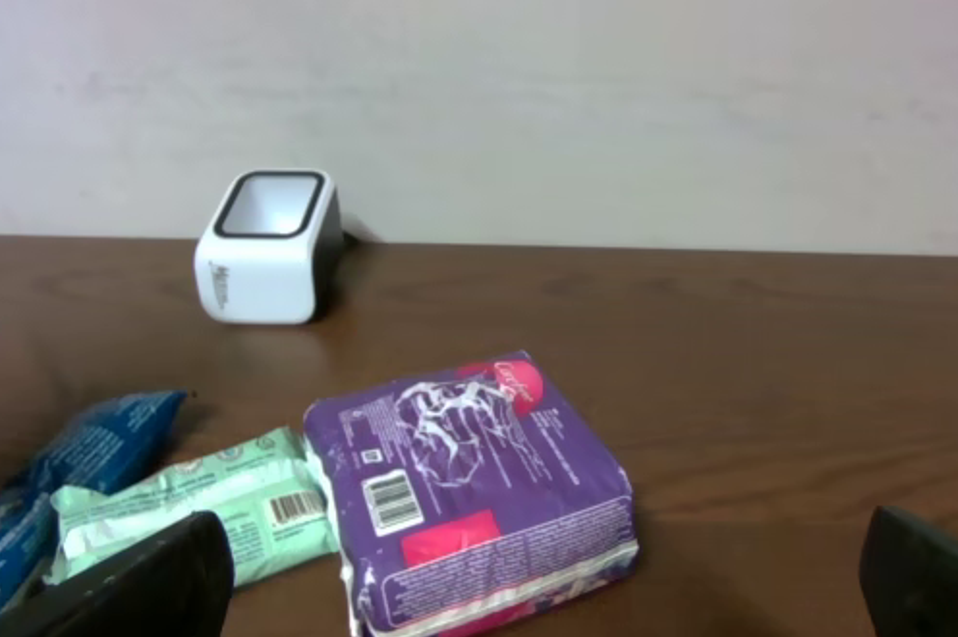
Query: To approach the packet seen at <248, 481> from the side away from the purple pack, do I come in from the left or right, in the camera view?
Result: Left.
Query: Listing them right to left as the camera sees them, which should I name first, the purple pack or the packet seen at <248, 481>?
Result: The purple pack.
